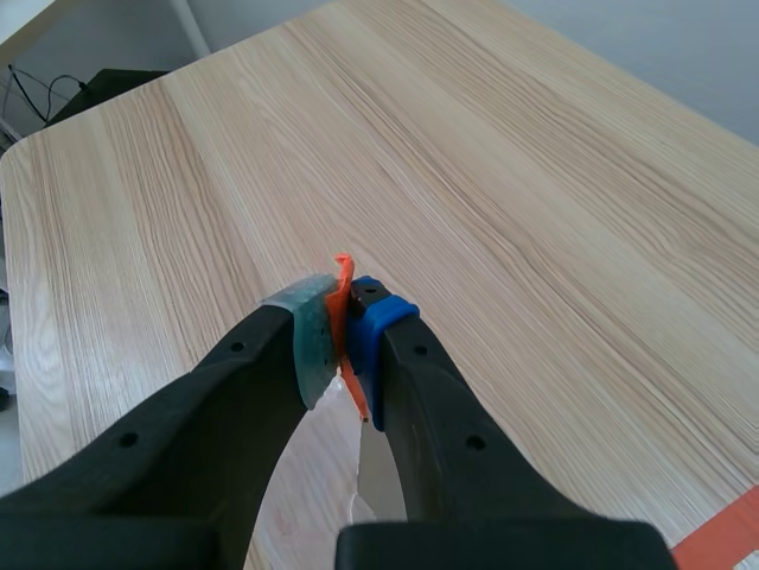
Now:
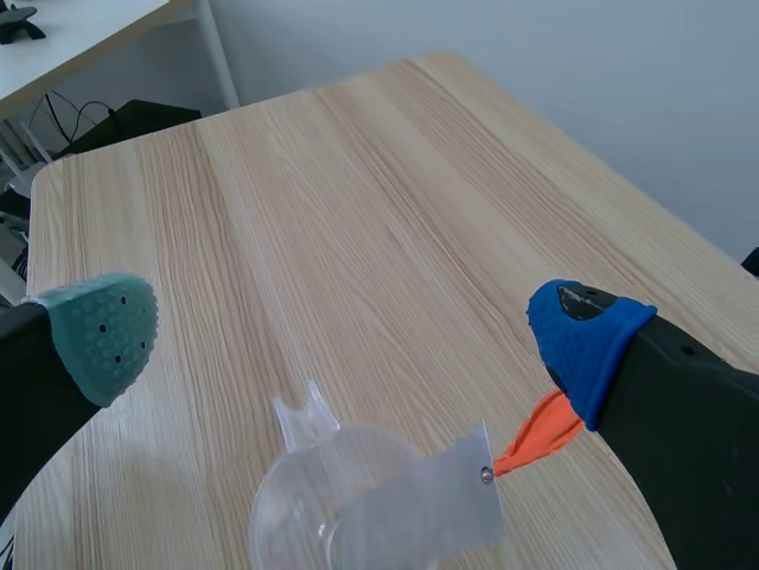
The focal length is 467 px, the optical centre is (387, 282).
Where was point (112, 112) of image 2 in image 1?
[83, 85]
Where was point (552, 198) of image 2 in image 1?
[557, 111]
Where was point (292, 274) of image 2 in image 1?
[282, 229]
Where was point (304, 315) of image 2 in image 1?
[299, 270]
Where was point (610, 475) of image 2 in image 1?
[647, 405]
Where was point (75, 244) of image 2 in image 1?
[51, 225]
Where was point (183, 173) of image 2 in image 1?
[154, 136]
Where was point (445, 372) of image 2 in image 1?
[457, 314]
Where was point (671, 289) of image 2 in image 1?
[701, 195]
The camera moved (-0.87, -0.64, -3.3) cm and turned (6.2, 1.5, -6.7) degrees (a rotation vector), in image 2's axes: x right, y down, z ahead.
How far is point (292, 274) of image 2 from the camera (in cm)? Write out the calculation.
In image 1: (282, 229)
Lens distortion: small
Corrected for the turn = (282, 229) rotated by (-6.2, -1.5, 6.7) degrees = (274, 267)
Shift in x = 274 − 292 = -18 px
Pixels from centre = 274 − 387 = -113 px
Depth = (focal length × move right − pixels from centre × move ahead) ÷ shift = (467 × (-0.87) − (-113) × (-3.3)) ÷ (-18) = (-406.29 − 372.9) ÷ (-18) = -779.19 ÷ (-18) = 43.3 cm
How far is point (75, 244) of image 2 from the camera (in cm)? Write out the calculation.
In image 1: (51, 225)
Lens distortion: small
Corrected for the turn = (51, 225) rotated by (-6.2, -1.5, 6.7) degrees = (42, 235)
Shift in x = 42 − 75 = -33 px
Pixels from centre = 42 − 387 = -345 px
Depth = (focal length × move right − pixels from centre × move ahead) ÷ shift = (467 × (-0.87) − (-345) × (-3.3)) ÷ (-33) = (-406.29 − 1138.5) ÷ (-33) = -1544.79 ÷ (-33) = 46.8 cm
